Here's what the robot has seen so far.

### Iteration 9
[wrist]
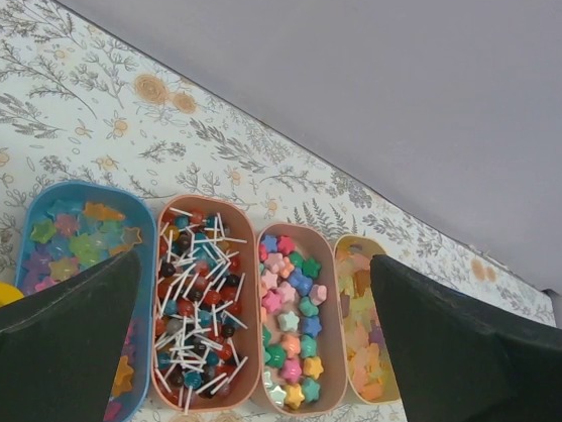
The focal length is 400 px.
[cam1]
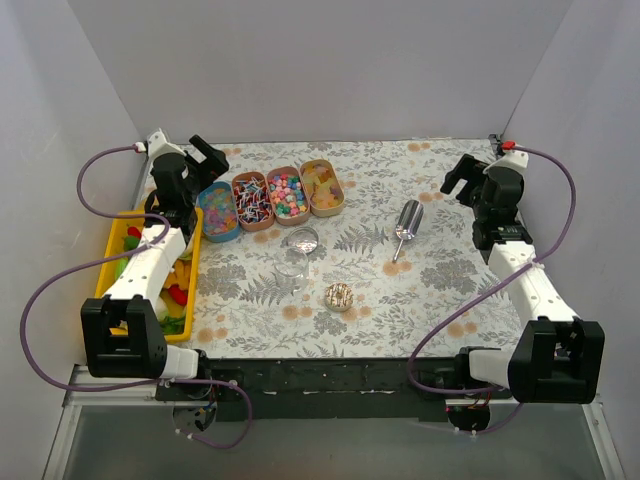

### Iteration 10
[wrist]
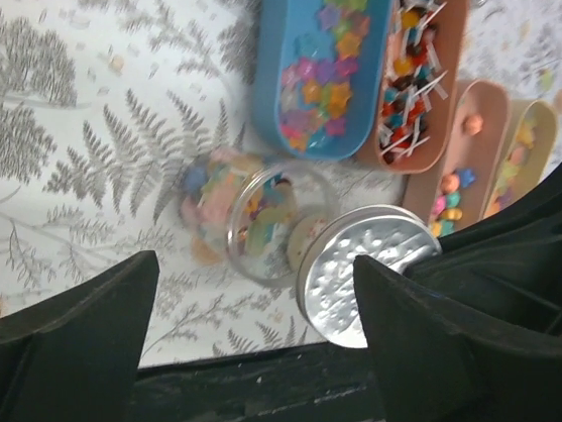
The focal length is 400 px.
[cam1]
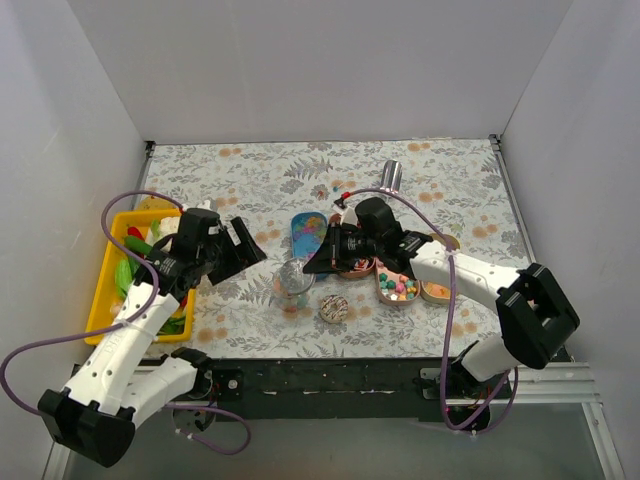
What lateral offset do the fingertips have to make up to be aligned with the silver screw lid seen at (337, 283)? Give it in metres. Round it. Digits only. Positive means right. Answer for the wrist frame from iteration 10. 0.04
